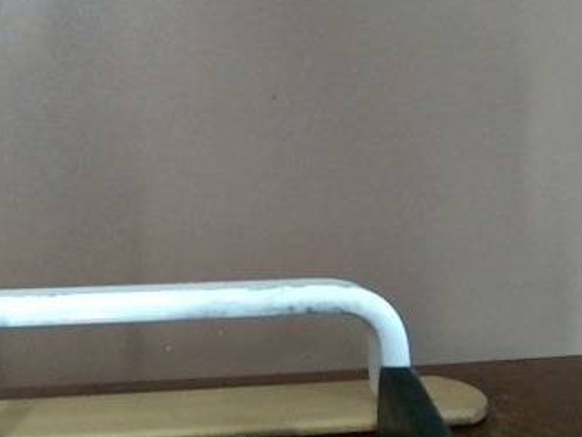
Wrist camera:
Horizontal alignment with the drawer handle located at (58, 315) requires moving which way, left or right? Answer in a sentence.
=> For alignment with the drawer handle located at (58, 315), the direction of travel is left.
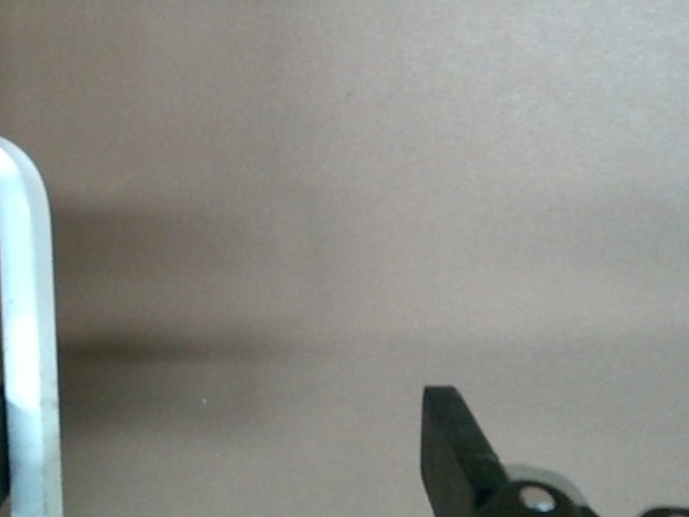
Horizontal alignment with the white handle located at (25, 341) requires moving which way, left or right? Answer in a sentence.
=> For alignment with the white handle located at (25, 341), the direction of travel is left.
